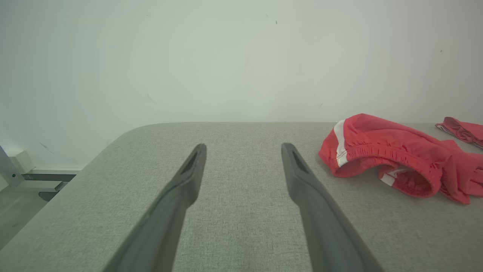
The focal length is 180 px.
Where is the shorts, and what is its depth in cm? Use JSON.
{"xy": [381, 151], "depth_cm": 23.2}
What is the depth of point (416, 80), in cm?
61.3
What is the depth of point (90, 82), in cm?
57.4
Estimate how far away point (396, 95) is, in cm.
63.4
